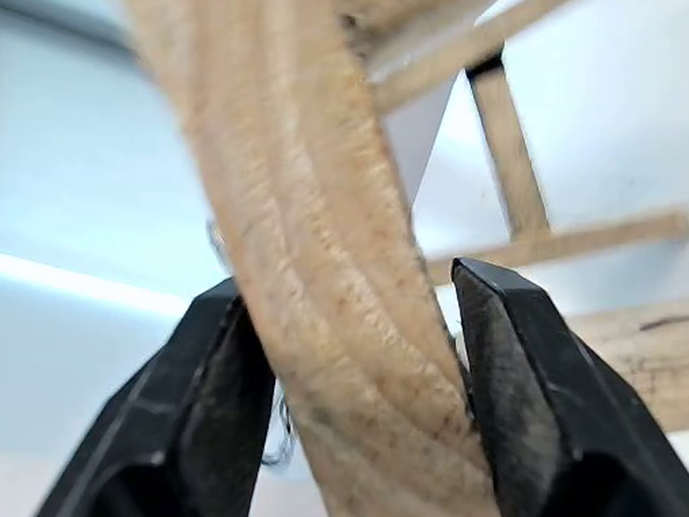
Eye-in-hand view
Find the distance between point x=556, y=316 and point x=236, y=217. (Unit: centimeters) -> 5.3 centimeters
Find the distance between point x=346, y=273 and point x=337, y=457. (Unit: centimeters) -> 3.2 centimeters
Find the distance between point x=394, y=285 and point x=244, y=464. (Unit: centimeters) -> 3.7 centimeters
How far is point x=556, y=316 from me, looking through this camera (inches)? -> 2.5 inches
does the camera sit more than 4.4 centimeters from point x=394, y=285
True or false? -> true
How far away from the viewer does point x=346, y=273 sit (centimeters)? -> 6.8 centimeters
